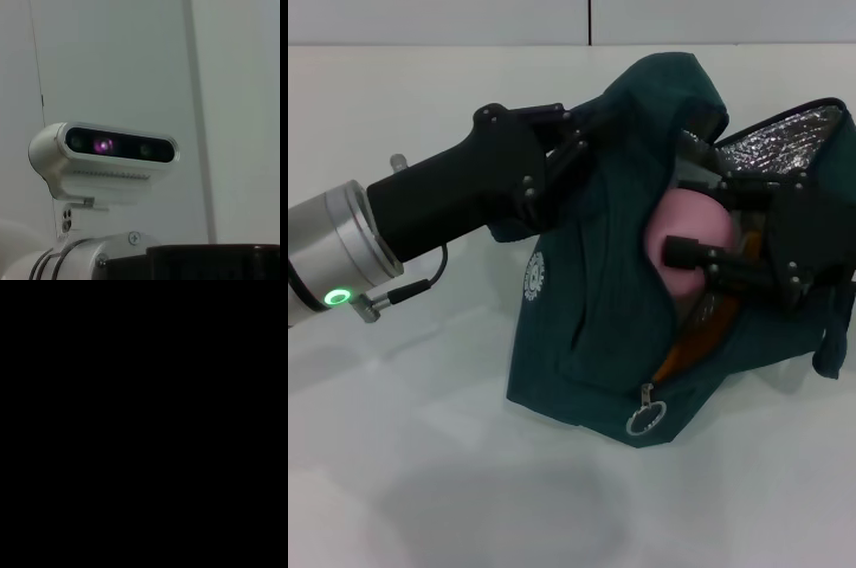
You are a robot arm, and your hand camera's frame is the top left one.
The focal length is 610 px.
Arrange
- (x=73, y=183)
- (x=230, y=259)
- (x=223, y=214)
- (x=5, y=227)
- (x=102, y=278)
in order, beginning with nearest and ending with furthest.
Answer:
1. (x=230, y=259)
2. (x=102, y=278)
3. (x=73, y=183)
4. (x=5, y=227)
5. (x=223, y=214)

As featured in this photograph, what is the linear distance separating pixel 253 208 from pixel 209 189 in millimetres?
248

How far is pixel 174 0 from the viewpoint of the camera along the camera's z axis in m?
1.370

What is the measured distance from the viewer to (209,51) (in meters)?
1.267

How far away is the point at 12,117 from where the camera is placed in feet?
4.462

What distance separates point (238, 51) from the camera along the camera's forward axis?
1115 millimetres

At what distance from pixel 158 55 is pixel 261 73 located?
0.405 meters

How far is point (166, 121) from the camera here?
138.0 centimetres

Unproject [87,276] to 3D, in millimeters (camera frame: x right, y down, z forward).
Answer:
(-29, 76, 340)

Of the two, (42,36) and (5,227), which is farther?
(42,36)

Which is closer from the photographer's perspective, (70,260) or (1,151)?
(70,260)

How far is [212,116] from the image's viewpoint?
130.9 cm

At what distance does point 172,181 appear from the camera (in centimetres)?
138.7

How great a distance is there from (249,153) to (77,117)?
42.9 centimetres

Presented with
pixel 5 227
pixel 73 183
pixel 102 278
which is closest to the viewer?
pixel 102 278

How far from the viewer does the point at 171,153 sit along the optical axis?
42.8 cm

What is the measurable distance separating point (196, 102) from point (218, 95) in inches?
5.11

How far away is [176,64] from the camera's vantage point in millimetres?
1376

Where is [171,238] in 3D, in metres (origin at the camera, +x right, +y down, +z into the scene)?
(0.071, 0.225, 1.391)

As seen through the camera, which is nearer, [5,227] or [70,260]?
[70,260]

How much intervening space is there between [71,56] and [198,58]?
28.4 cm

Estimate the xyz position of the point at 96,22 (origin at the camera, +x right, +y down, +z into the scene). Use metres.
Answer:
(-0.097, -0.264, 1.363)

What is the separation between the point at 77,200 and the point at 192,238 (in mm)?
1015
